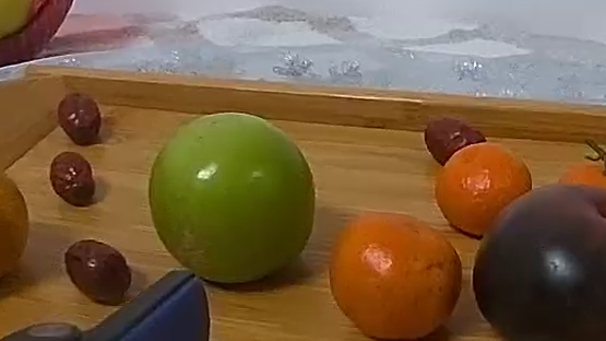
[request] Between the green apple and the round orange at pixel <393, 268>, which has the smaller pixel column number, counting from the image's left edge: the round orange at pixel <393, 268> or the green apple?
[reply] the green apple
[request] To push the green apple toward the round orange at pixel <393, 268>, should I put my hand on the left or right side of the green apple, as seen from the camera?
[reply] left
